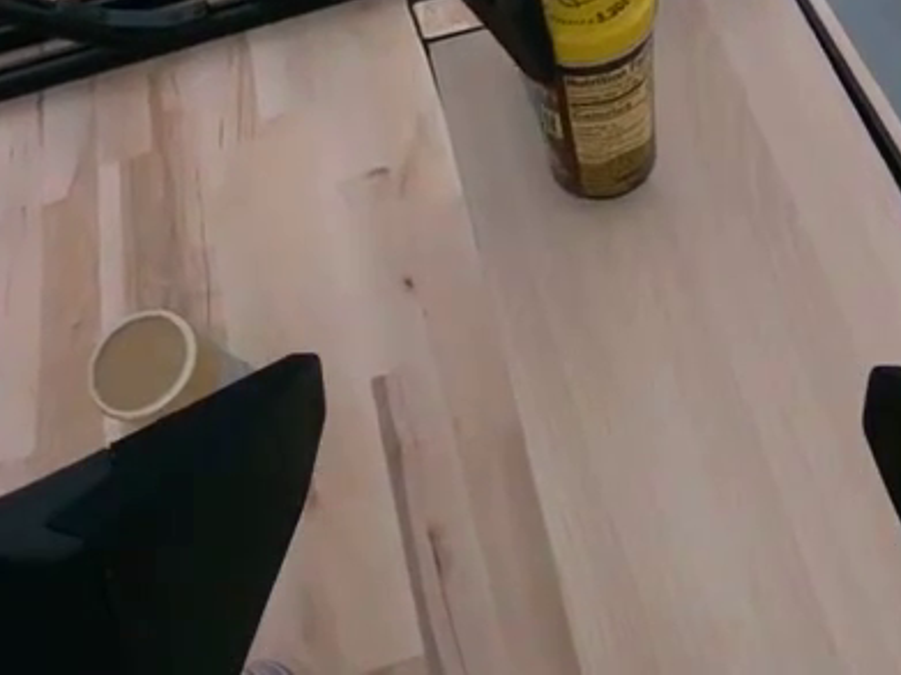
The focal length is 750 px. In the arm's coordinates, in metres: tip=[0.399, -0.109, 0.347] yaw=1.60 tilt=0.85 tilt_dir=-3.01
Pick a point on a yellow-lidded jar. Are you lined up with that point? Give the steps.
Yellow-lidded jar: at (595, 65)
Going straight down, the gripper lands at: (615, 559)
Offset right in the image ~ 0.002 m
Offset up in the image ~ 0.144 m
Image right, in the arm's axes = (cos(yaw), sin(yaw)) = (cos(1.60), sin(1.60)) = (-0.029, 1.000)
Image up, in the arm's axes = (-sin(yaw), cos(yaw)) = (-1.000, -0.029)
Move = offset right * image right + offset up * image up = 0.002 * (-0.029, 1.000) + 0.144 * (-1.000, -0.029) = (-0.144, -0.002) m
New position = tip + move = (0.399, -0.109) + (-0.144, -0.002) = (0.255, -0.111) m
Distance to move = sqrt((-0.144)**2 + (-0.002)**2) = 0.144 m
Lined up (within 0.02 m)? 0.144 >= 0.02, so no
